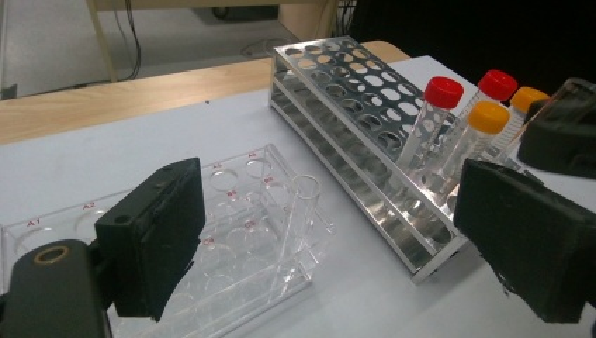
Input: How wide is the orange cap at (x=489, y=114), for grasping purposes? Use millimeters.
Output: 19 mm
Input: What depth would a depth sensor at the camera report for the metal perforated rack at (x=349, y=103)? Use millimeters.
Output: 265 mm
